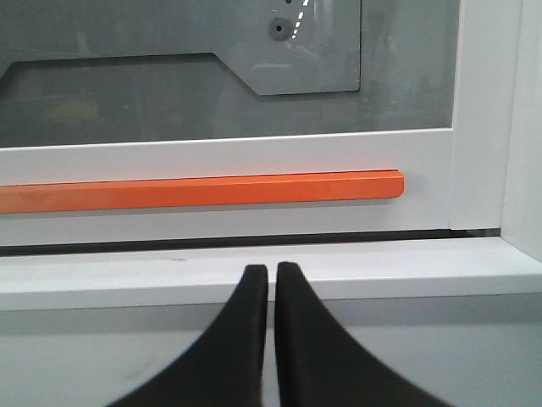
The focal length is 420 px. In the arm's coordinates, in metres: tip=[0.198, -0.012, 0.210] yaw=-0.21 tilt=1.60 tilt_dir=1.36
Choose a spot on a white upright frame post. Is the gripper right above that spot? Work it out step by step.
White upright frame post: at (483, 119)
Spot straight below the gripper: below the picture
Error right in the picture ~ 0.203 m
Error up in the picture ~ 0.298 m
Picture right, in the arm's axes = (cos(yaw), sin(yaw)) = (cos(-0.21), sin(-0.21)) = (0.978, -0.208)
Picture up, in the arm's axes = (-sin(yaw), cos(yaw)) = (0.208, 0.978)
Move = error right * picture right + error up * picture up = 0.203 * (0.978, -0.208) + 0.298 * (0.208, 0.978) = (0.261, 0.249) m
Goal = tip + move = (0.198, -0.012) + (0.261, 0.249) = (0.459, 0.237) m
Distance to move = sqrt(0.261**2 + 0.249**2) = 0.361 m
Lined up (within 0.02 m)? 0.361 >= 0.02, so no
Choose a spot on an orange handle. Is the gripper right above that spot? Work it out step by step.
Orange handle: at (199, 192)
Spot straight below the gripper: below the picture
Error right in the picture ~ -0.071 m
Error up in the picture ~ 0.281 m
Picture right, in the arm's axes = (cos(yaw), sin(yaw)) = (cos(-0.21), sin(-0.21)) = (0.978, -0.208)
Picture up, in the arm's axes = (-sin(yaw), cos(yaw)) = (0.208, 0.978)
Move = error right * picture right + error up * picture up = -0.071 * (0.978, -0.208) + 0.281 * (0.208, 0.978) = (-0.011, 0.290) m
Goal = tip + move = (0.198, -0.012) + (-0.011, 0.290) = (0.187, 0.278) m
Distance to move = sqrt((-0.011)**2 + 0.290**2) = 0.290 m
Lined up (within 0.02 m)? 0.290 >= 0.02, so no
